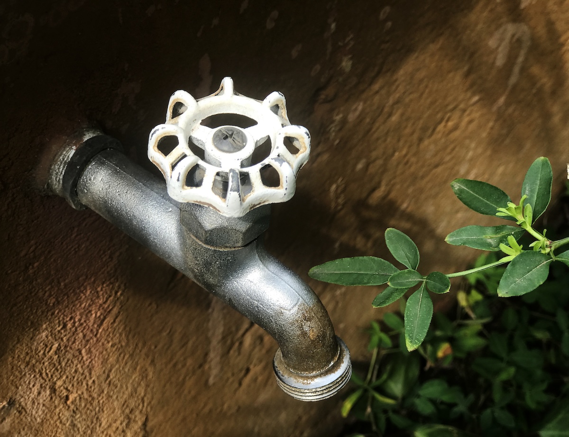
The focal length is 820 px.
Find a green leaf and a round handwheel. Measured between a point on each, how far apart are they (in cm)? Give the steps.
Green leaf: pixel (353, 271), depth ≈ 32.4 cm
Round handwheel: pixel (228, 150), depth ≈ 26.1 cm
Difference in the image plane ≈ 6.2 cm
Depth difference = 32.4 − 26.1 = 6.3 cm
Distance = √(difference in the image plane² + depth difference²) = √(6.2² + 6.3²) = 8.8 cm
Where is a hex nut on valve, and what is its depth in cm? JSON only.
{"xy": [223, 224], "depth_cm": 27.9}
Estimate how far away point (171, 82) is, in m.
0.33
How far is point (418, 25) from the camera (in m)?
0.40
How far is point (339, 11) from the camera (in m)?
0.36
